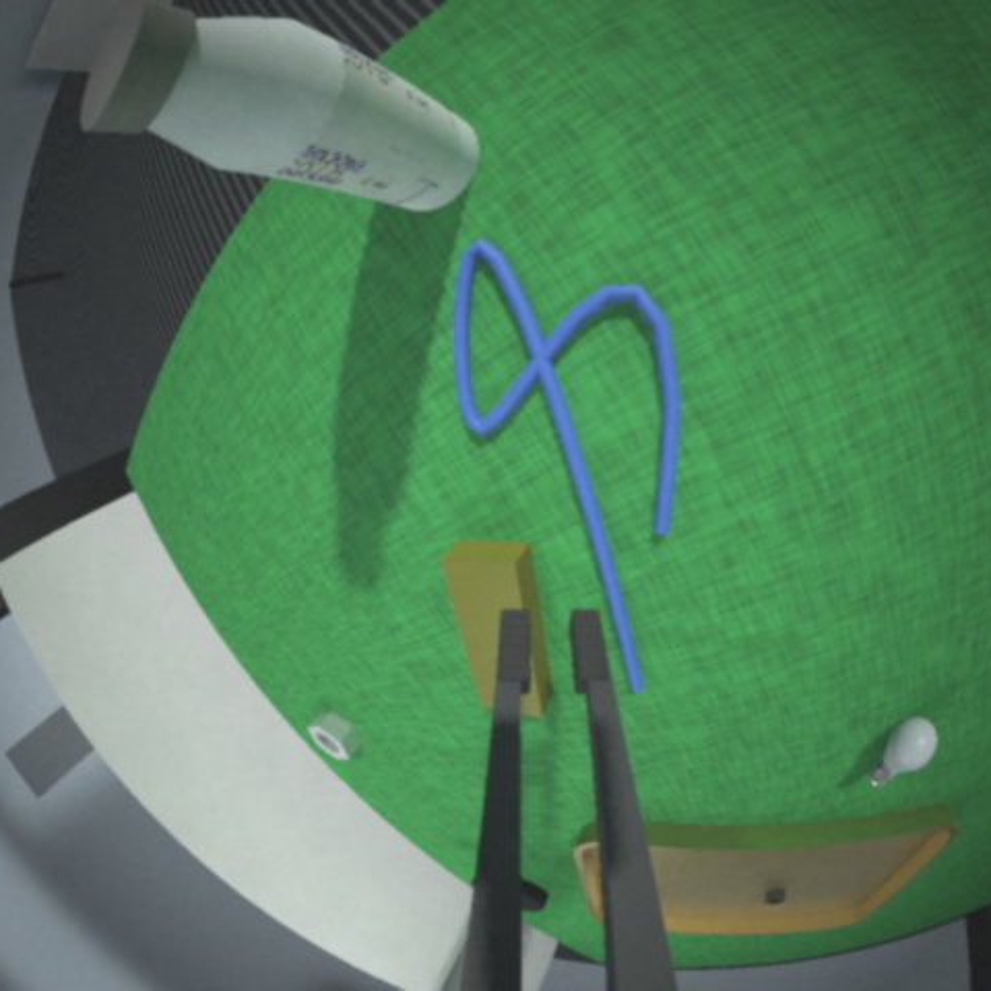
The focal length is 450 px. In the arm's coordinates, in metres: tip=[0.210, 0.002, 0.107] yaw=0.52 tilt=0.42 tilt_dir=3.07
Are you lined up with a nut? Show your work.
Nut: at (335, 731)
Where the gripper would land: (601, 509)
Gap right in the picture ≈ -0.183 m
Gap up in the picture ≈ -0.228 m
Picture right, in the arm's axes = (cos(yaw), sin(yaw)) = (cos(0.52), sin(0.52)) = (0.868, 0.497)
Picture up, in the arm's axes = (-sin(yaw), cos(yaw)) = (-0.497, 0.868)
Move = gap right · picture right + gap up · picture up = -0.183 · (0.868, 0.497) + (-0.228) · (-0.497, 0.868) = (-0.046, -0.289) m
Goal = tip + move = (0.210, 0.002) + (-0.046, -0.289) = (0.164, -0.287) m
Distance to move = √((-0.046)² + (-0.289)²) = 0.293 m
Lined up (within 0.02 m)? 0.293 ≥ 0.02, so no
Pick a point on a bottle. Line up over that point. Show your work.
Bottle: at (277, 106)
Where the gripper would land: (601, 509)
Gap right in the picture ≈ -0.057 m
Gap up in the picture ≈ 0.125 m
Picture right, in the arm's axes = (cos(yaw), sin(yaw)) = (cos(0.52), sin(0.52)) = (0.868, 0.497)
Picture up, in the arm's axes = (-sin(yaw), cos(yaw)) = (-0.497, 0.868)
Move = gap right · picture right + gap up · picture up = -0.057 · (0.868, 0.497) + 0.125 · (-0.497, 0.868) = (-0.112, 0.080) m
Goal = tip + move = (0.210, 0.002) + (-0.112, 0.080) = (0.098, 0.082) m
Distance to move = √((-0.112)² + 0.080²) = 0.138 m
Already lined up (within 0.02 m)? 0.138 ≥ 0.02, so no
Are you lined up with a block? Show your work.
Block: at (477, 605)
Where the gripper would land: (601, 509)
Gap right in the picture ≈ -0.045 m
Gap up in the picture ≈ -0.046 m
Picture right, in the arm's axes = (cos(yaw), sin(yaw)) = (cos(0.52), sin(0.52)) = (0.868, 0.497)
Picture up, in the arm's axes = (-sin(yaw), cos(yaw)) = (-0.497, 0.868)
Move = gap right · picture right + gap up · picture up = -0.045 · (0.868, 0.497) + (-0.046) · (-0.497, 0.868) = (-0.016, -0.062) m
Goal = tip + move = (0.210, 0.002) + (-0.016, -0.062) = (0.194, -0.060) m
Distance to move = √((-0.016)² + (-0.062)²) = 0.064 m
Lined up (within 0.02 m)? 0.064 ≥ 0.02, so no
